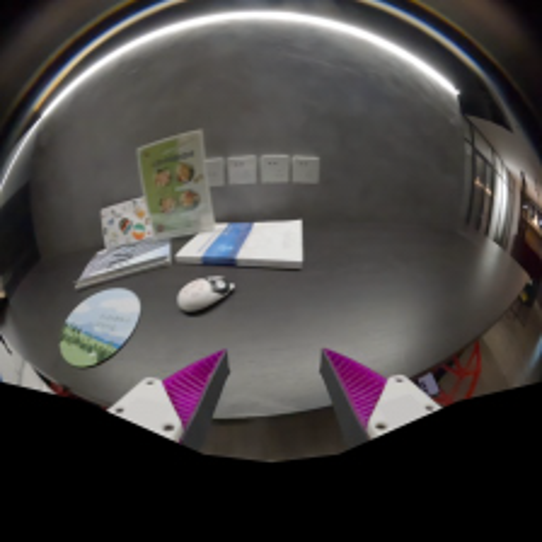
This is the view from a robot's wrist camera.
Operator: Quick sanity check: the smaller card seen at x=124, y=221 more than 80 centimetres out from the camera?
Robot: No.
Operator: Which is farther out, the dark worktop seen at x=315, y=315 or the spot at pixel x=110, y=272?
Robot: The spot at pixel x=110, y=272.
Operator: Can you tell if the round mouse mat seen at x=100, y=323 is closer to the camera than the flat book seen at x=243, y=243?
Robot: Yes.
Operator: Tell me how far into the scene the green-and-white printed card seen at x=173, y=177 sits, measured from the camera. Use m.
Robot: 0.525 metres.
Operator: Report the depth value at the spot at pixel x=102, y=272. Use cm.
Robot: 41.1 centimetres.
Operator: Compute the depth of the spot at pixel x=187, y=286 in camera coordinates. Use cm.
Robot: 34.8 centimetres.
